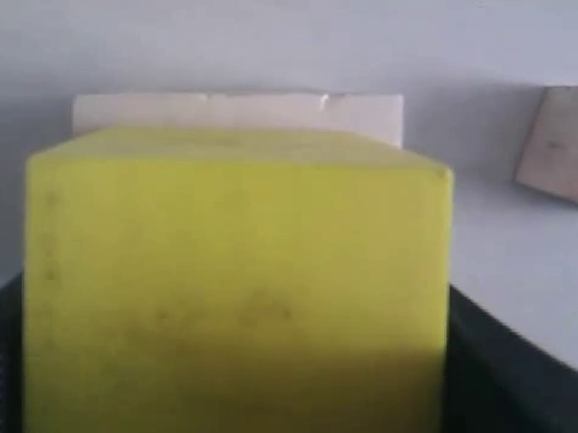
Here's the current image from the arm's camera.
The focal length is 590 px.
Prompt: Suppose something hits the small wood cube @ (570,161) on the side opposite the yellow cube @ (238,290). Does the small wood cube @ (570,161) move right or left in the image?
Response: Left

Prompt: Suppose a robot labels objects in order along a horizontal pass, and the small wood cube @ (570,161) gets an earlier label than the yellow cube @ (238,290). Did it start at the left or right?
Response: Right

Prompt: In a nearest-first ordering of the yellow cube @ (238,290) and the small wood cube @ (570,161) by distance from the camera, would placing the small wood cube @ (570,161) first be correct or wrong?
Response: Wrong

